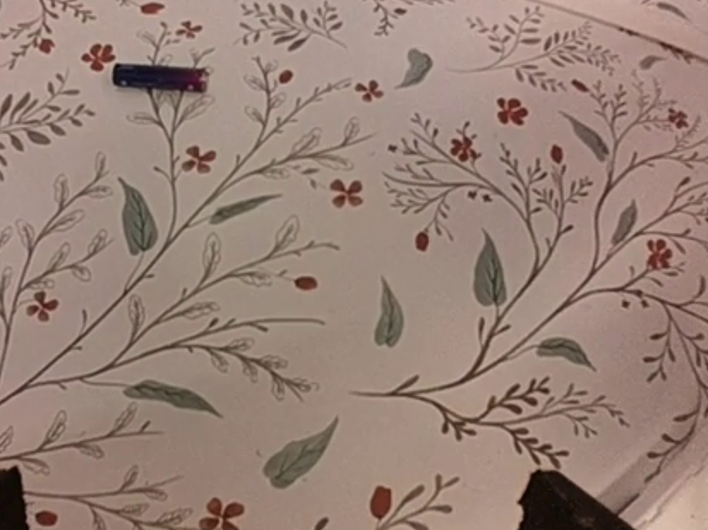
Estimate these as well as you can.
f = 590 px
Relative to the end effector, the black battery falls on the left.
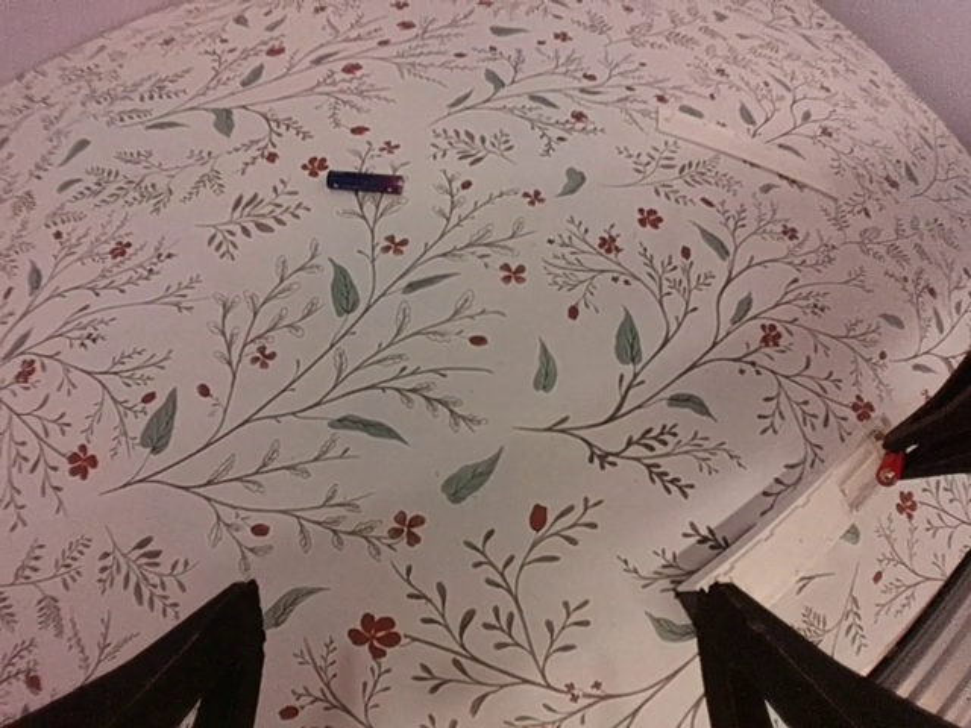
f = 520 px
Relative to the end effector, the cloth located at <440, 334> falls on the left.
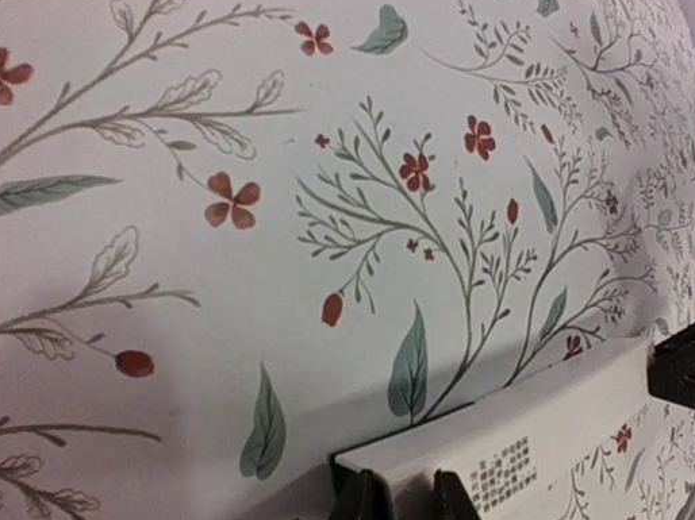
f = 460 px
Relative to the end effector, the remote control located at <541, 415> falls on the right.
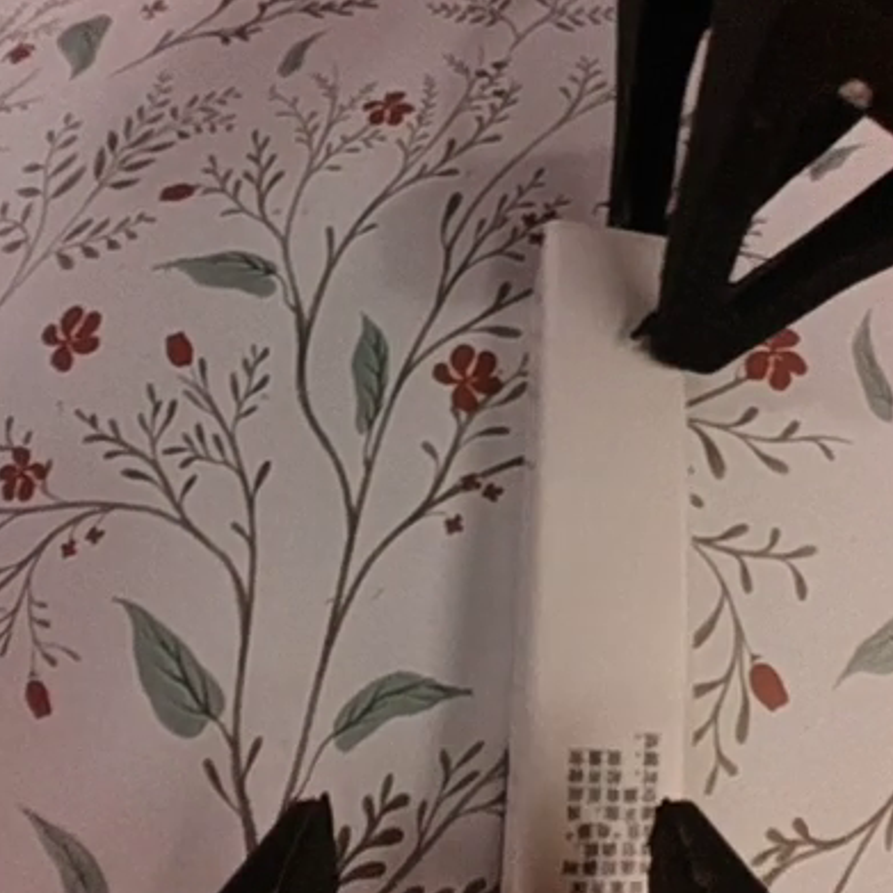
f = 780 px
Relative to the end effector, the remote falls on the right.
